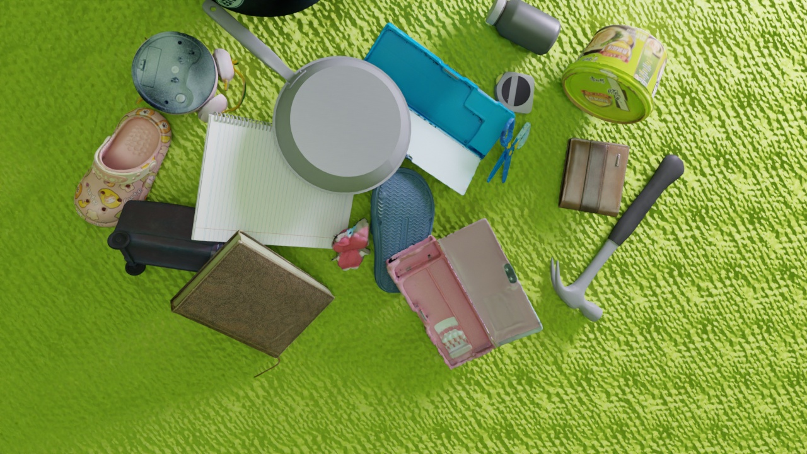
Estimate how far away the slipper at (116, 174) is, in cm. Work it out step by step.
Opposite edges: (156, 110), (94, 225)
Actual size parallel to the image plane ≈ 19.2 cm
Size in the image = √((156 - 94)² + (225 - 110)²) = 131 px
Focal length ≈ 580 px
Depth = focal length × actual size / size in the image = 580 × 19.2 / 131 = 85.0 cm
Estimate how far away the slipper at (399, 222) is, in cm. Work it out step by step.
Opposite edges: (402, 167), (397, 293)
Actual size parallel to the image plane ≈ 20.2 cm
Size in the image = √((402 - 397)² + (293 - 167)²) = 126 px
Depth = focal length × actual size / size in the image = 580 × 20.2 / 126 = 93.0 cm
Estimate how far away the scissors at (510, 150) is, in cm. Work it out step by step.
Opposite edges: (529, 123), (501, 180)
Actual size parallel to the image plane ≈ 10.2 cm
Size in the image = √((529 - 501)² + (180 - 123)²) = 64 px
Depth = focal length × actual size / size in the image = 580 × 10.2 / 64 = 92.4 cm
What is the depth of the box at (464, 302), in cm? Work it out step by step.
Opposite edges: (430, 235), (490, 351)
Actual size parallel to the image plane ≈ 20.9 cm
Size in the image = √((490 - 430)² + (351 - 235)²) = 131 px
Depth = focal length × actual size / size in the image = 580 × 20.9 / 131 = 92.5 cm
